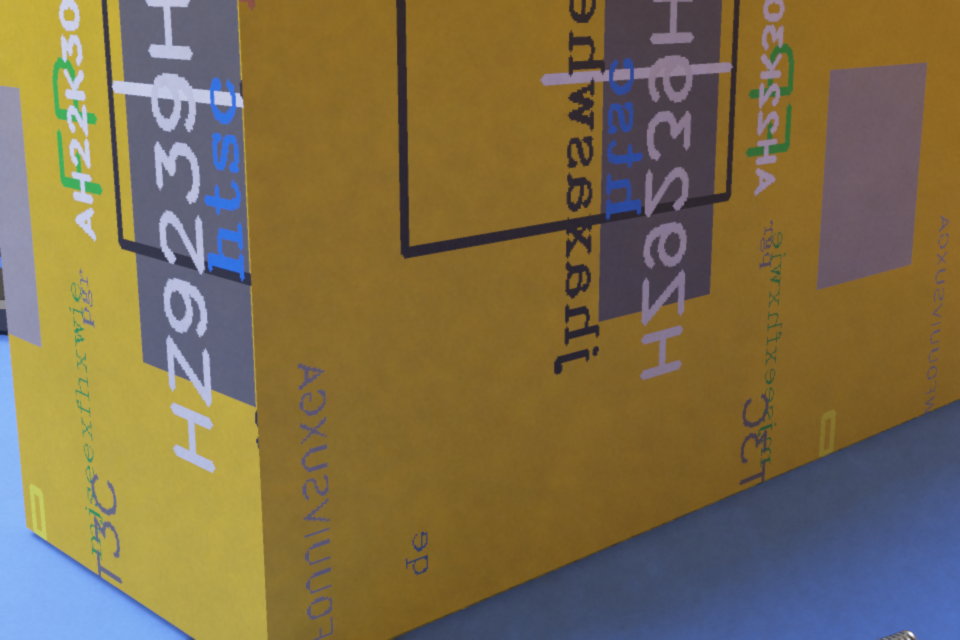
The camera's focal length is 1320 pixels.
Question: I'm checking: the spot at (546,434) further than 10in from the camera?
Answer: No.

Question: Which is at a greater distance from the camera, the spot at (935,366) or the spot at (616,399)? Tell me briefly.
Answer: The spot at (935,366), it's more distant.

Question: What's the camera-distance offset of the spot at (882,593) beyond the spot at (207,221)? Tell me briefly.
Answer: Something like 1.2in.

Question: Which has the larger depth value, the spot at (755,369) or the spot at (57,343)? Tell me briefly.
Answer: That's the spot at (755,369).

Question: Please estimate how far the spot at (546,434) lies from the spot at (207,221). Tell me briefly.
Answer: Close to 2.1in.

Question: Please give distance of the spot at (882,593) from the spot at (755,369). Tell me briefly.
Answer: Looks like 1.6in.

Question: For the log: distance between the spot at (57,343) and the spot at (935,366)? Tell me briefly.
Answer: Roughly 6.0in in a straight line.

